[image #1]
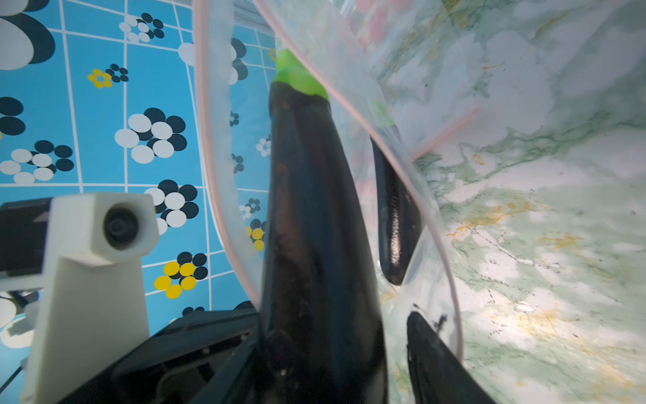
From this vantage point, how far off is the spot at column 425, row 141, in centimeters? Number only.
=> 24.6
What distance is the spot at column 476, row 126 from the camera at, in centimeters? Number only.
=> 20.6
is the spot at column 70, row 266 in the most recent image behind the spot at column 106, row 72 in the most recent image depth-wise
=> no
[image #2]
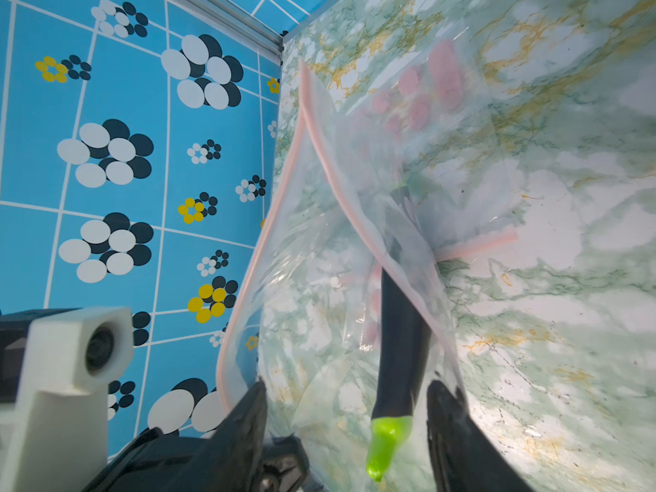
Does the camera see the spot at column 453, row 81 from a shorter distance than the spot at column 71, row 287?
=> yes
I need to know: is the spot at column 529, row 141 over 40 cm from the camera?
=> no
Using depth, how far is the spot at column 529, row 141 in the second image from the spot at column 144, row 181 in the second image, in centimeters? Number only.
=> 55.4
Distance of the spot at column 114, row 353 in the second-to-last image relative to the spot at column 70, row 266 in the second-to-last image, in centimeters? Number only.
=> 4.2
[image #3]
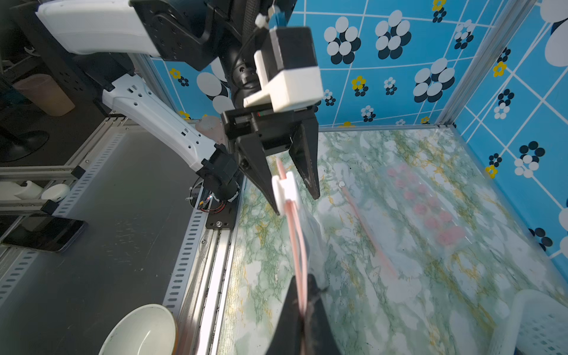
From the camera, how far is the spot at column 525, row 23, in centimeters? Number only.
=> 49.3
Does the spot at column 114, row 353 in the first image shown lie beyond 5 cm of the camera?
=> yes
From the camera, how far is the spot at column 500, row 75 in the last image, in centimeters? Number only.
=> 55.9
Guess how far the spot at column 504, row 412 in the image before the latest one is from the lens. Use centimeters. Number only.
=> 24.3
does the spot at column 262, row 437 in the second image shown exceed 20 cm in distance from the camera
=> no
